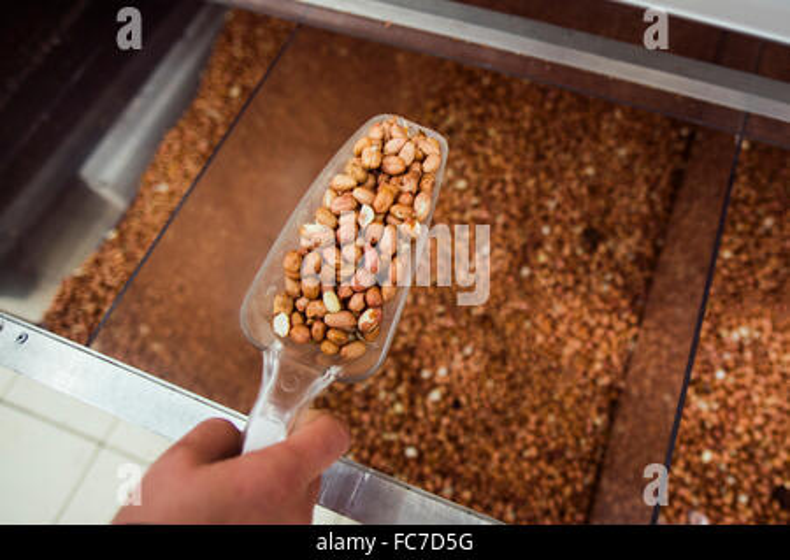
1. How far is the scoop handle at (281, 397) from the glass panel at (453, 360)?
27.9 cm
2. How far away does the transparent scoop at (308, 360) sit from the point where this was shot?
35.3 cm
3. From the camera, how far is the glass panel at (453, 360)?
58.0 cm
